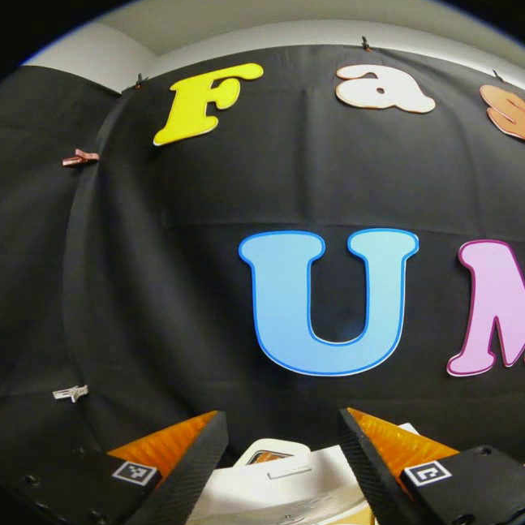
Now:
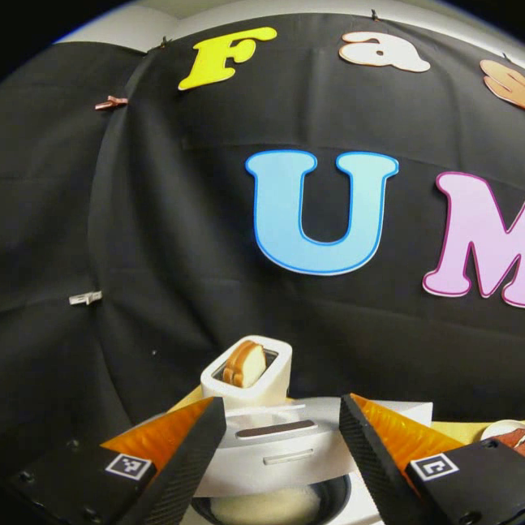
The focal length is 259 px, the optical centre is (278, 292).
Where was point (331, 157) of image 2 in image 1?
[341, 238]
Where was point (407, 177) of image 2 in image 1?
[426, 251]
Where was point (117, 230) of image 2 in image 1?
[96, 319]
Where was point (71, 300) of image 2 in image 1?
[55, 394]
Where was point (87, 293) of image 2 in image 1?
[71, 388]
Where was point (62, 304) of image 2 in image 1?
[47, 398]
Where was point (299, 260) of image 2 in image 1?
[312, 363]
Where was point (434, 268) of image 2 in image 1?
[459, 350]
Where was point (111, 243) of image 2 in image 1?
[91, 334]
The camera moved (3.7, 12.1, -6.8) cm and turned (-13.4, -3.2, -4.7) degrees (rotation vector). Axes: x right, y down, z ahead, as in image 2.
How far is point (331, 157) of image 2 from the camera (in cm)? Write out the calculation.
In image 1: (341, 238)
Lens distortion: too large to triangulate
Estimated depth ≈ 47.4 cm
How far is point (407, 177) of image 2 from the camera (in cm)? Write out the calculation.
In image 1: (426, 251)
Lens distortion: too large to triangulate
Estimated depth ≈ 43.3 cm
